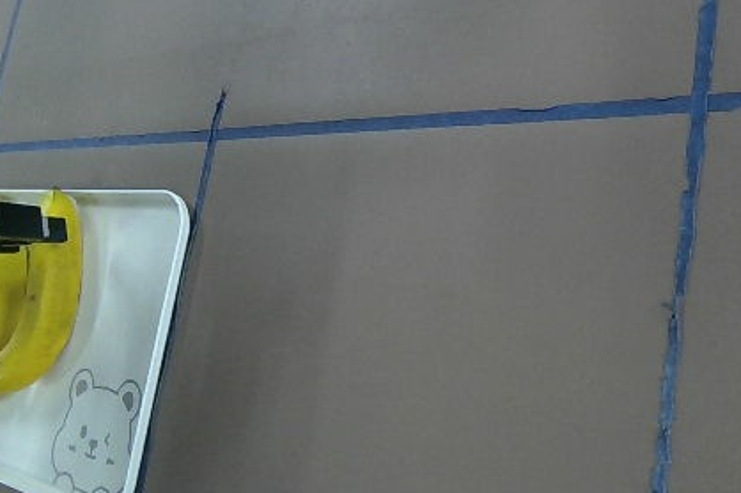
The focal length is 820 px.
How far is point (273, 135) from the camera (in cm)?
63.3
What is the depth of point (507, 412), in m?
0.460
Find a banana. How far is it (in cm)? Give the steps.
Pixel: (45, 330)
Edge pixels: (0, 395), (79, 218)
Span in pixels = sqrt((79 - 0)**2 + (395 - 218)**2) = 194 px
Real span ~ 17.2 cm
Distance from the camera = focal length * real span / span in pixels = 820 * 17.2 / 194 = 72.7 cm
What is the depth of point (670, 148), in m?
0.440
